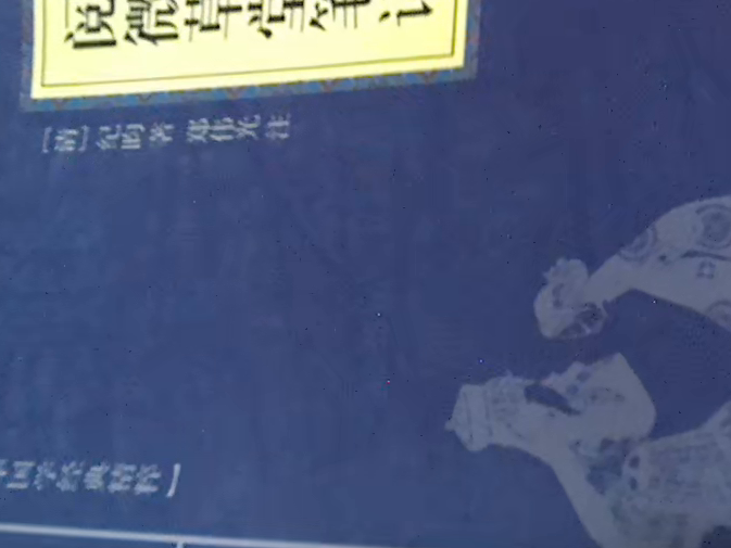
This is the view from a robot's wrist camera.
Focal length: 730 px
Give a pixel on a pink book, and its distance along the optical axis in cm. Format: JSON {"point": null, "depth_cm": null}
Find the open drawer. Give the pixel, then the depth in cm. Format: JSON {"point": null, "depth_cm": null}
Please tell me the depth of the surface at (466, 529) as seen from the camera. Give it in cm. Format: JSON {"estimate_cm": 10.4}
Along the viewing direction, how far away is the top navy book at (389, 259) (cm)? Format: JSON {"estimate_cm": 12.7}
